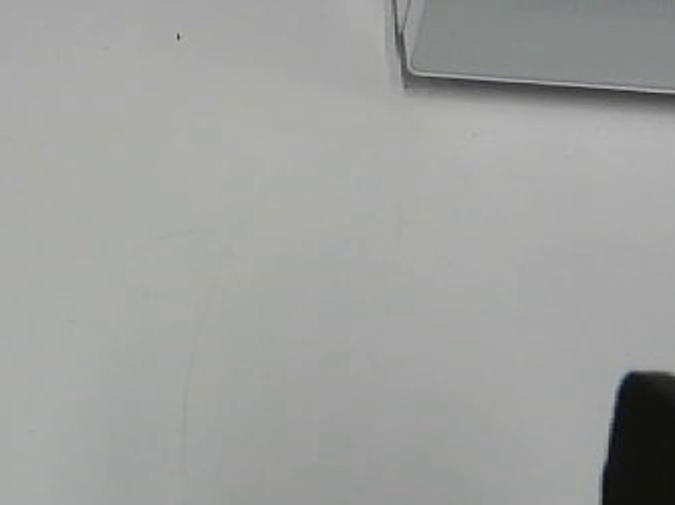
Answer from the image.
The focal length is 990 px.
Q: what is distance of pixel (x=504, y=485) to the camera
A: 40.4 centimetres.
Q: From the camera, how far is pixel (x=53, y=298)?
A: 43.1 centimetres.
Q: In this picture, how far from the camera is the counter at (x=81, y=341)?
A: 42.0 centimetres.
Q: i need the depth for pixel (x=538, y=53)
A: 51.8 centimetres.
Q: How far away does pixel (x=484, y=395) sit from the point where this was shot?
A: 42.9 centimetres.
Q: Which is nearest the camera out of pixel (x=329, y=391) and pixel (x=573, y=93)?
A: Pixel (x=329, y=391).
